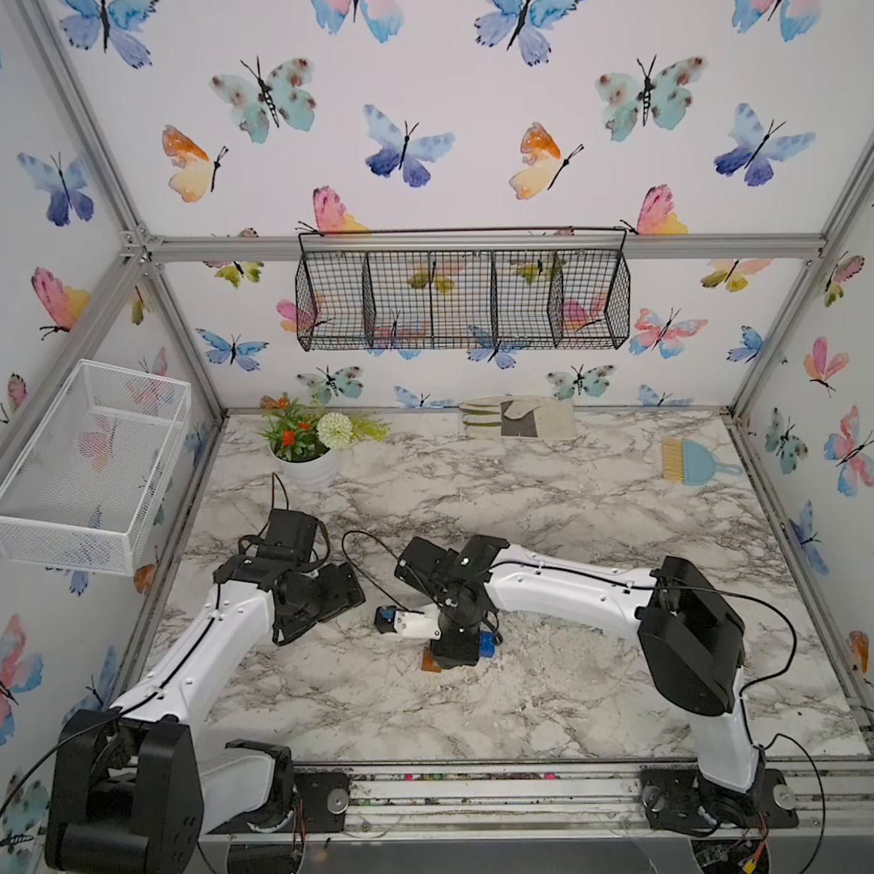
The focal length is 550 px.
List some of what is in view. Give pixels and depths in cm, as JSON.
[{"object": "beige folded cloth stack", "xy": [549, 417], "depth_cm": 122.6}, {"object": "aluminium base rail", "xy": [505, 804], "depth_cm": 76.4}]
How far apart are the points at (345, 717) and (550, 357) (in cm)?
79.4
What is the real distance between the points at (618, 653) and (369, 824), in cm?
44.7
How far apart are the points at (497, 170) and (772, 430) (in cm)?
77.6
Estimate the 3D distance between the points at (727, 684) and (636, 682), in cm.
39.3
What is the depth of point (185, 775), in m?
0.421
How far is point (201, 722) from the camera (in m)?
0.472
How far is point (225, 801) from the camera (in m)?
0.547
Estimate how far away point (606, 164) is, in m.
0.869
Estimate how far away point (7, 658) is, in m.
0.700
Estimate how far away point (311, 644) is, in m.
0.902
